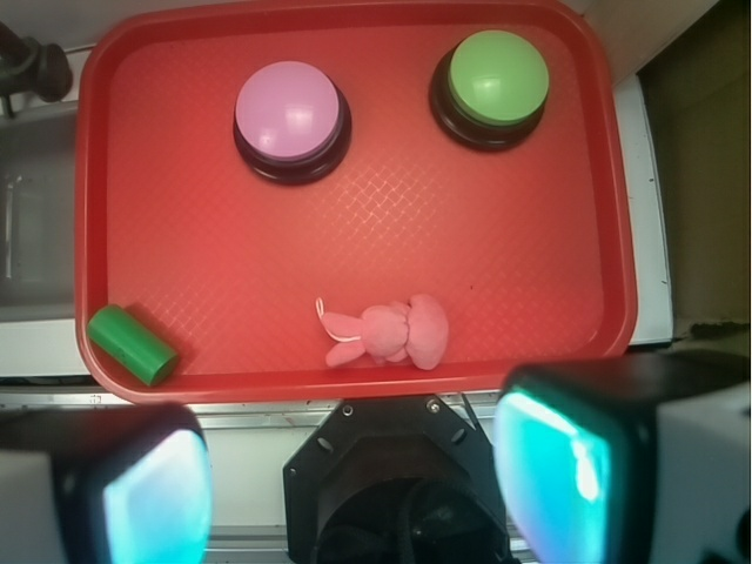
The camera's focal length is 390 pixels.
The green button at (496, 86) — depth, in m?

Close to 0.252 m.

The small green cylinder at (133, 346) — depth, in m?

Close to 0.257 m.

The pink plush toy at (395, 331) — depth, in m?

Close to 0.249 m.

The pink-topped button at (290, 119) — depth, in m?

Close to 0.252 m.

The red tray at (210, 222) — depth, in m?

Close to 0.287 m.

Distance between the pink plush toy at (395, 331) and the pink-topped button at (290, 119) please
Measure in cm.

approx 15.5 cm

